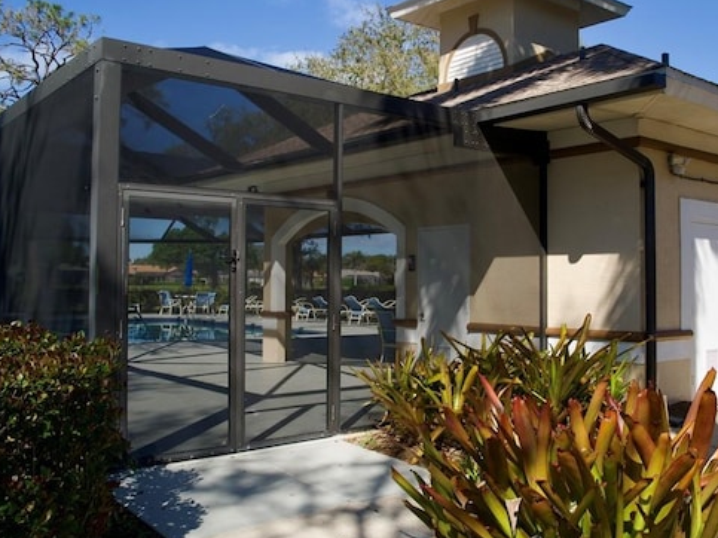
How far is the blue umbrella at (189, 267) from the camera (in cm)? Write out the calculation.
Edges: (190, 252), (187, 287)
True size ≈ 29.3 cm
Size in pixels = √((190 − 187)² + (287 − 252)²) = 35 px
Focal length ≈ 700 px
Distance = focal length × true size ÷ size in pixels = 700 × 29.3 ÷ 35 = 586.0 cm
